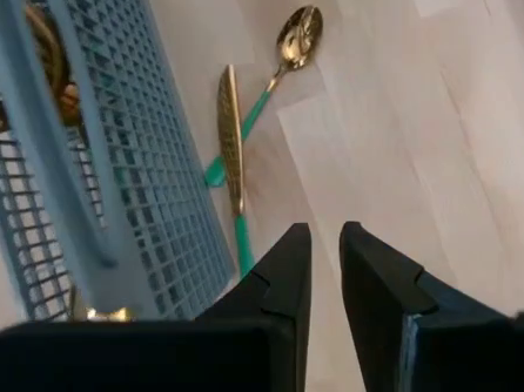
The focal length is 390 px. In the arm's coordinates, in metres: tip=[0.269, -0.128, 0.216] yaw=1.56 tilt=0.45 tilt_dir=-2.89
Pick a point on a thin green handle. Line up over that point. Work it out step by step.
Thin green handle: pixel (255, 112)
Going straight down, the gripper lands at: (329, 220)
Error right in the picture ≈ -0.063 m
Error up in the picture ≈ 0.094 m
Picture right, in the arm's axes = (cos(yaw), sin(yaw)) = (cos(1.56), sin(1.56)) = (0.011, 1.000)
Picture up, in the arm's axes = (-sin(yaw), cos(yaw)) = (-1.000, 0.011)
Move = error right × picture right + error up × picture up = -0.063 × (0.011, 1.000) + 0.094 × (-1.000, 0.011) = (-0.095, -0.062) m
Target = tip + move = (0.269, -0.128) + (-0.095, -0.062) = (0.174, -0.190) m
Distance to move = √((-0.095)² + (-0.062)²) = 0.113 m
Lined up to begin with (within 0.02 m)? 0.113 ≥ 0.02, so no
